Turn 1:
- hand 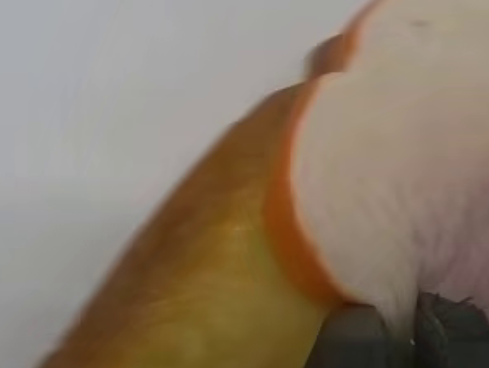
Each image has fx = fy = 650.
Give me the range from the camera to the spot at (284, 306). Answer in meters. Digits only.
0.092
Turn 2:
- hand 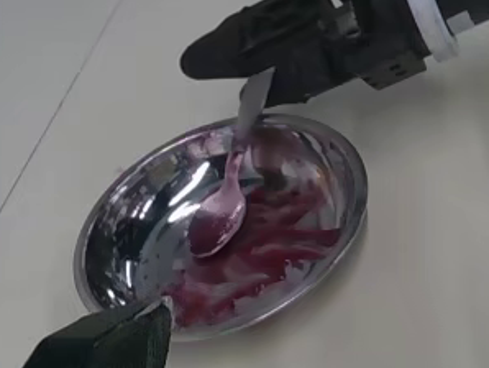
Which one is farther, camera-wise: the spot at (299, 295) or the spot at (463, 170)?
spot at (463, 170)
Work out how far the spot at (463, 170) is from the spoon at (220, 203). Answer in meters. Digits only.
0.119
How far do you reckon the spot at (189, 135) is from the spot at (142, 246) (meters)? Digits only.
0.062
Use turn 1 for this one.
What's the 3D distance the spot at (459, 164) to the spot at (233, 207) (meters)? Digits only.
0.038
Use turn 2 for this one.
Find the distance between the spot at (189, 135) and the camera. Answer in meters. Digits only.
0.342
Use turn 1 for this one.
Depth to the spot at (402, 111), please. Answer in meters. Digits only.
0.105
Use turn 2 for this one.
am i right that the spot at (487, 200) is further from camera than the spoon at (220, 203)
no
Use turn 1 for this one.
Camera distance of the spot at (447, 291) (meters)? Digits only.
0.093
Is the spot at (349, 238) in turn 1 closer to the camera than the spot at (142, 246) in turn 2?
yes
